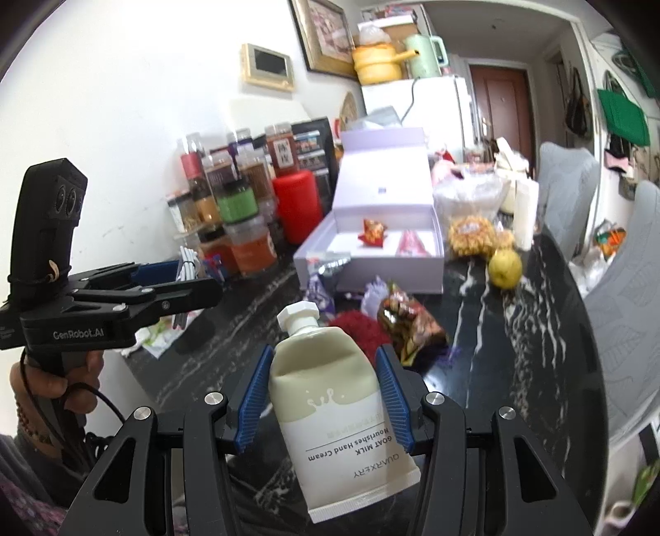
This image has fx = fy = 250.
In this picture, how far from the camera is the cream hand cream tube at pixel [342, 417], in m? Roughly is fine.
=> 0.10 meters
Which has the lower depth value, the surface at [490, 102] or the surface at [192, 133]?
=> the surface at [192, 133]
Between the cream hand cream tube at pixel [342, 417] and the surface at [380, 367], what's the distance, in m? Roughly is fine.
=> 0.03 meters
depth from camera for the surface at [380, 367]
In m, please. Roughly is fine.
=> 0.11 meters
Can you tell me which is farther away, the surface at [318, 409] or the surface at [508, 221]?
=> the surface at [508, 221]
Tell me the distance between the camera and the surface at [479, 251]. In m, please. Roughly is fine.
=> 0.36 meters
